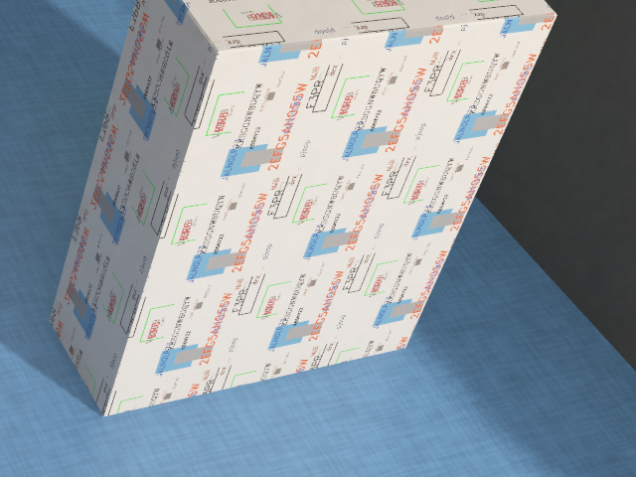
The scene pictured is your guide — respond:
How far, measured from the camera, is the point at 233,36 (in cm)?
68.3

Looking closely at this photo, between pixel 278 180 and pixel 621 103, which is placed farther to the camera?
pixel 621 103

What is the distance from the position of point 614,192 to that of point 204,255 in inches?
9.82

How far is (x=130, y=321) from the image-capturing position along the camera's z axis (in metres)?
0.77

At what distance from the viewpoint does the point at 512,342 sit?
91.6 cm

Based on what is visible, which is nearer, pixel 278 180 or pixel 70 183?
pixel 278 180

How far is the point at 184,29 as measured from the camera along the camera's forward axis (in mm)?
691

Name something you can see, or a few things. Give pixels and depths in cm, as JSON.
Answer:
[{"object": "box", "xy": [280, 185], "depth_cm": 74.9}]

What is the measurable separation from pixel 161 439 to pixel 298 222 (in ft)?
0.38

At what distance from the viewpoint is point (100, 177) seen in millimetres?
769

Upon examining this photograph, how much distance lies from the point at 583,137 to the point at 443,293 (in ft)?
0.34

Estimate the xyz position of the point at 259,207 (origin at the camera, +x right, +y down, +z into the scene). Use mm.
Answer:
(-24, -13, 752)

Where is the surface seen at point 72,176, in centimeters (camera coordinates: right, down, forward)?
(-12.2, -3.1, 91.3)

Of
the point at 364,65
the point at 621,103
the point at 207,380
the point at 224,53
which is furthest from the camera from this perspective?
the point at 621,103

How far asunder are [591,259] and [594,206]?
0.094ft

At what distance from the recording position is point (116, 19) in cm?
101.9

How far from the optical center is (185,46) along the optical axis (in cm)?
69.3

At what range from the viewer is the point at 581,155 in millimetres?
924
